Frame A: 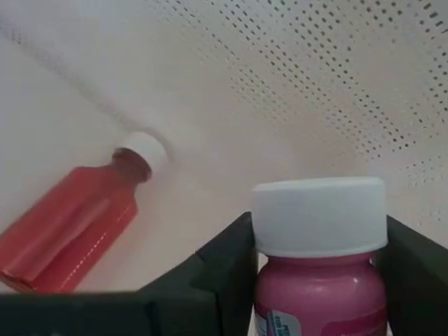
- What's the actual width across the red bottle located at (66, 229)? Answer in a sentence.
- A grasp on the red bottle located at (66, 229) requires a jaw opening of about 1.9 inches.
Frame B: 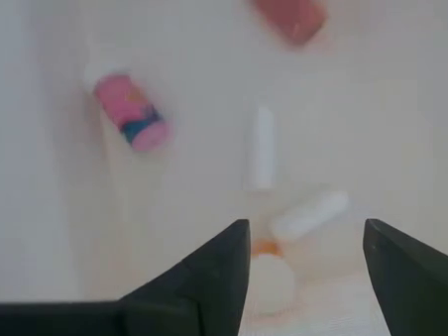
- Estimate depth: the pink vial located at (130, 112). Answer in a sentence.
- The pink vial located at (130, 112) has a depth from the camera of 10.8 inches.
